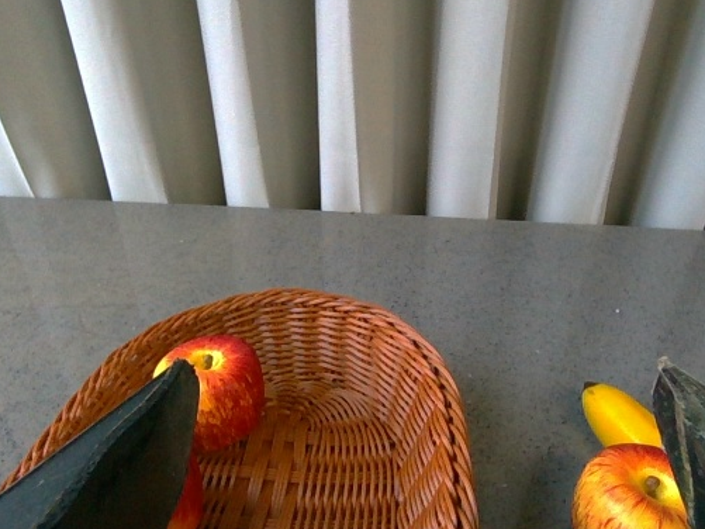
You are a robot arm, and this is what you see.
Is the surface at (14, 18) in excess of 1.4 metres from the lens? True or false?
false

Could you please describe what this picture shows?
A woven basket holding red and yellow apples sits on a grey surface in front of pale curtains, with another apple and a banana to its right and dark gripper fingers at the edges.

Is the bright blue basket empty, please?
The basket is brown, and it isn't empty.

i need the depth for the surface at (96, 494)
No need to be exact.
approximately 0.07 metres

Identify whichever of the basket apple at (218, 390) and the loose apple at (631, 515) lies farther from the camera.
the basket apple

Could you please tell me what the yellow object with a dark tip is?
It looks like a banana.

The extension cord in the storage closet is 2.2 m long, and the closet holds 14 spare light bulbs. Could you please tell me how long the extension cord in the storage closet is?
The extension cord is 2.2 m long.

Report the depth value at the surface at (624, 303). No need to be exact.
approximately 0.53 metres

